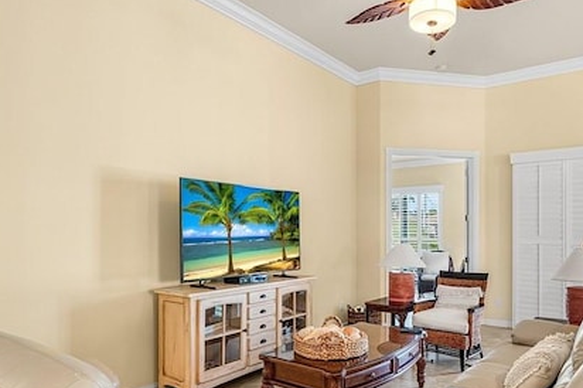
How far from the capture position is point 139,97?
11.3ft

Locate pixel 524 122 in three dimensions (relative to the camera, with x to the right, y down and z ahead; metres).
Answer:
(3.00, -0.92, 5.41)

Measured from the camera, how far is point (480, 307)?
3.86 metres

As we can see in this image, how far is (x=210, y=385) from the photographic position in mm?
3196

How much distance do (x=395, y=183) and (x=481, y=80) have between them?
13.5 feet

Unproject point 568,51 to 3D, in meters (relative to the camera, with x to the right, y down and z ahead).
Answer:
(3.18, -1.63, 4.83)

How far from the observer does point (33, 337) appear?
2767 mm

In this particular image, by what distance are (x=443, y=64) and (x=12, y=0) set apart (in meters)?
4.28

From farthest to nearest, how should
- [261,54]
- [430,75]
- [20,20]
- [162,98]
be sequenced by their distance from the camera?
[430,75], [261,54], [162,98], [20,20]

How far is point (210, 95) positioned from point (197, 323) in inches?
77.5

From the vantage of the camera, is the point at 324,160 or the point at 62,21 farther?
the point at 324,160

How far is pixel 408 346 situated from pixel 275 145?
8.19ft

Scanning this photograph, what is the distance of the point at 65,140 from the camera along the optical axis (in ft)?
9.93

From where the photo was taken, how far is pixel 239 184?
4.01 m

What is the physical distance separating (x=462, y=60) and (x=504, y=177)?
163 centimetres

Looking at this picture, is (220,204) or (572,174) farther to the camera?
(572,174)

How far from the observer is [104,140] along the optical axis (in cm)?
322

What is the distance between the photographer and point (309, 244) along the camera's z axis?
489 cm

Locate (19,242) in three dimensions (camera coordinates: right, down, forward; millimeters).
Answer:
(-1611, 303, 2760)

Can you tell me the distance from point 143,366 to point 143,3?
2.74m

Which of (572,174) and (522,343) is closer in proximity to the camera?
(522,343)

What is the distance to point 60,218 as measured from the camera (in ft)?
9.70

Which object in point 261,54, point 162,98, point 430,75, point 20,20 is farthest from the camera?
point 430,75
